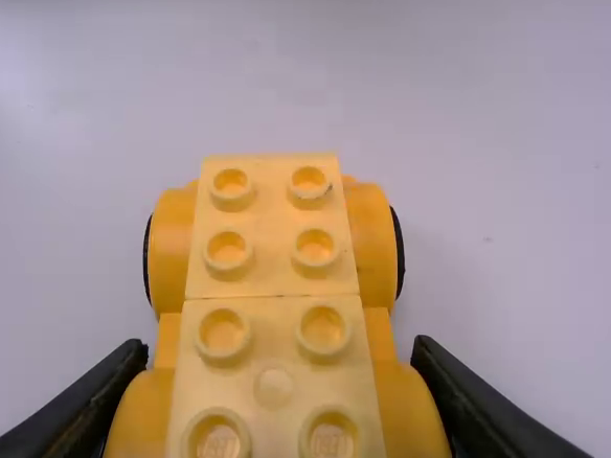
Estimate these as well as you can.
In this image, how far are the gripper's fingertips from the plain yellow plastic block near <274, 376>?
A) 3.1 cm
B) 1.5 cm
A) 3.1 cm
